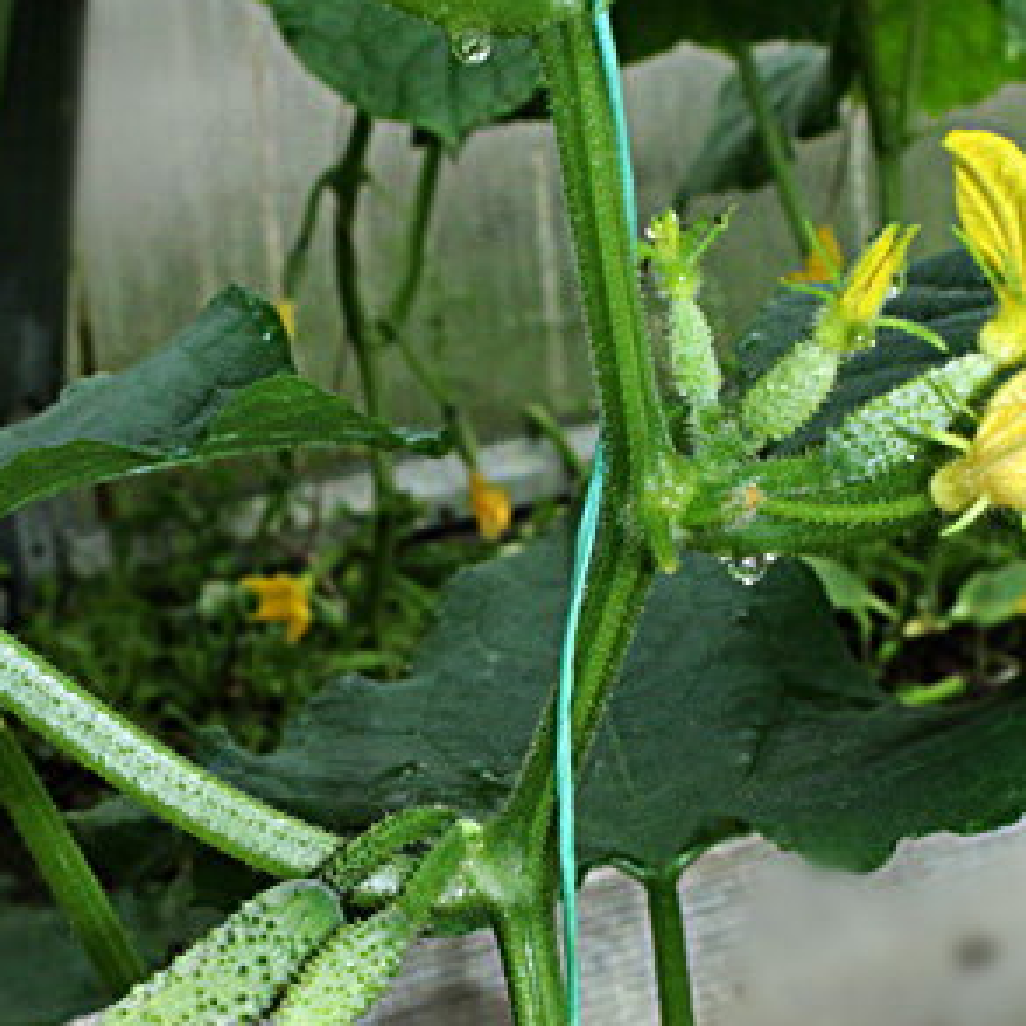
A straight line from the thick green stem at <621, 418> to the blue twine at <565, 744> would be two inches long.
